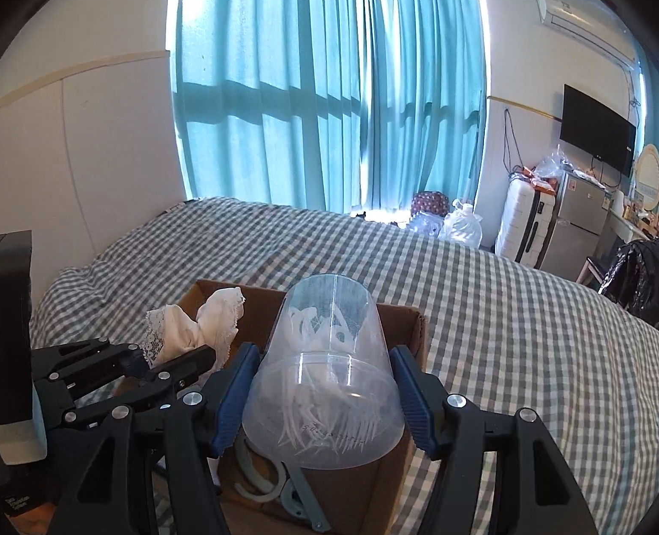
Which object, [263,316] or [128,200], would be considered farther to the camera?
[128,200]

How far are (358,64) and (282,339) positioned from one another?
2.12 m

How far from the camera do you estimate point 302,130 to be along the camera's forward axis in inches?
47.27

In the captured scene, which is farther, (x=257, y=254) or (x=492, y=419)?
(x=257, y=254)

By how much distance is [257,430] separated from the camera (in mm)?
86

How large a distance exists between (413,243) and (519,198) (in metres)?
1.35

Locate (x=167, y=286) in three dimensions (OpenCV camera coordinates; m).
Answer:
(-0.284, 0.031, 0.398)

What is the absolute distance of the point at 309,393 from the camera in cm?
8.1

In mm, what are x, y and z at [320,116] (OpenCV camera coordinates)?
(-43, -838, 1290)

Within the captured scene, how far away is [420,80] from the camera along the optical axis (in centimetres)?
155.1

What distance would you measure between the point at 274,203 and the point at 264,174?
0.17m

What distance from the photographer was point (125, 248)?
48.0cm

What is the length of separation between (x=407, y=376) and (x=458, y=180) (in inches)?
85.39

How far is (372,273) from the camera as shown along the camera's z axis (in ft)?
1.25

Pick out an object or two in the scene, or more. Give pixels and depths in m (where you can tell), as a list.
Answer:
- white suitcase [525,220]: 1.255 m
- small fridge [581,220]
- box [419,330]: 0.187 m

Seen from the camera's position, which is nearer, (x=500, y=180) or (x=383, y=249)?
(x=383, y=249)

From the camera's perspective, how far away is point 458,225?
1324 millimetres

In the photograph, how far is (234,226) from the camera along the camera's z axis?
54.4 centimetres
